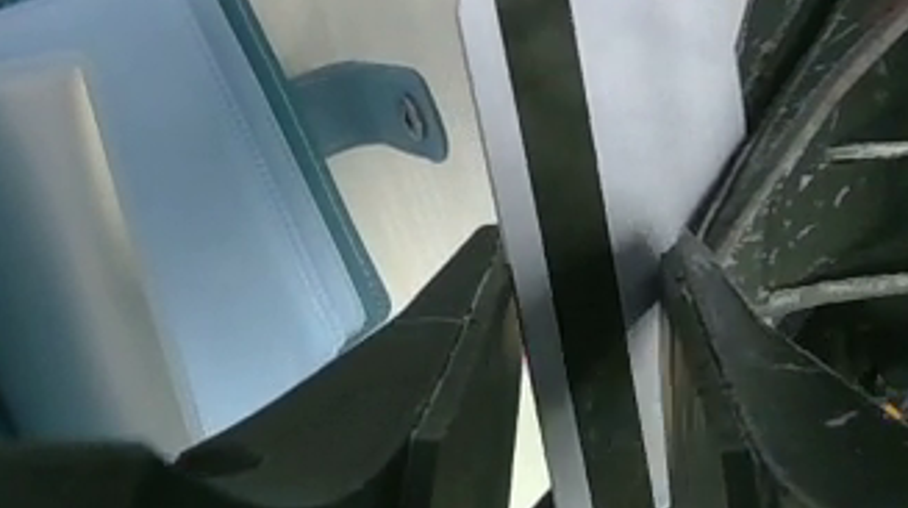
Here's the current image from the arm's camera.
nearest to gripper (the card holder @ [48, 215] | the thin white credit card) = thin white credit card
